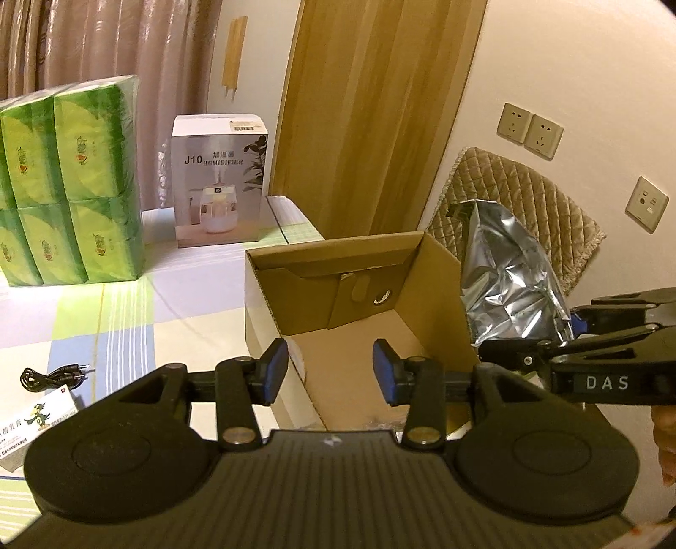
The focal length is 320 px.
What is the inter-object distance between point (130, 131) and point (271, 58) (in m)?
0.389

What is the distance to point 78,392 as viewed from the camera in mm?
229

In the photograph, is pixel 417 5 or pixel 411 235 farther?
pixel 417 5

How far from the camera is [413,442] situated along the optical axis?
0.058m

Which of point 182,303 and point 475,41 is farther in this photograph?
point 475,41

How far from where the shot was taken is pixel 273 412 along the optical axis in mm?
275

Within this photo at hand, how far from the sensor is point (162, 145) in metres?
1.112

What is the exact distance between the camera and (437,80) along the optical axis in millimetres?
650

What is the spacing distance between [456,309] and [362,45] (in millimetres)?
528

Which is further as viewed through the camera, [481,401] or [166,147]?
[166,147]

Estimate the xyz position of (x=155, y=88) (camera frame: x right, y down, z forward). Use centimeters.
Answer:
(-70.0, -71.5, 95.0)

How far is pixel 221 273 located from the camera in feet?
1.391

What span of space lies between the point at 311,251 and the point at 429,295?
163mm

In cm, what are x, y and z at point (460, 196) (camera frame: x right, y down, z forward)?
(32.4, -18.4, 73.7)

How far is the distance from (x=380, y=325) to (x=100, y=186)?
1.271 feet

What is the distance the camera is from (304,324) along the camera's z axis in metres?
0.358

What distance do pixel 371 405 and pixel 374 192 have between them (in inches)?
23.16

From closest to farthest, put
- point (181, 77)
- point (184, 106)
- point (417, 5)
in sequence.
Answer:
point (417, 5) < point (181, 77) < point (184, 106)

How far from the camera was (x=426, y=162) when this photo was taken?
2.679ft

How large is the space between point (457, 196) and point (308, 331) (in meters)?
0.571

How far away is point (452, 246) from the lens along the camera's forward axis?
77.7cm

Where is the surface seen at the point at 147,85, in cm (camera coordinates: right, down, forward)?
(-72.8, -72.0, 92.7)

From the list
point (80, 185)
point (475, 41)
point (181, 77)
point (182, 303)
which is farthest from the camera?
point (181, 77)
